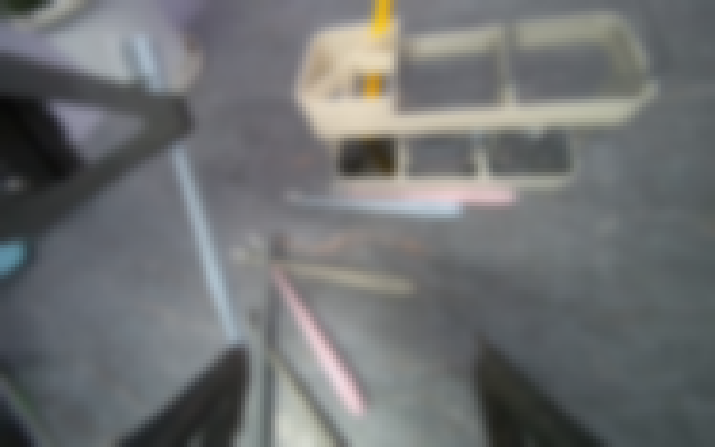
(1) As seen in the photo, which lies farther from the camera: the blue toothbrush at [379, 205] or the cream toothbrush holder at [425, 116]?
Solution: blue toothbrush
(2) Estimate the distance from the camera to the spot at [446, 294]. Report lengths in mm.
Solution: 221
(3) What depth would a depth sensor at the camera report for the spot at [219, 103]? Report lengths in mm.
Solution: 388
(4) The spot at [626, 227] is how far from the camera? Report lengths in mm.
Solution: 213
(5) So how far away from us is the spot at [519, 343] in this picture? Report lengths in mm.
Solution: 197
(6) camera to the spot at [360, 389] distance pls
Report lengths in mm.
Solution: 206
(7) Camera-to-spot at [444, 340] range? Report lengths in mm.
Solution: 208
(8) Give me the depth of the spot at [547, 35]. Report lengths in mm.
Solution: 184
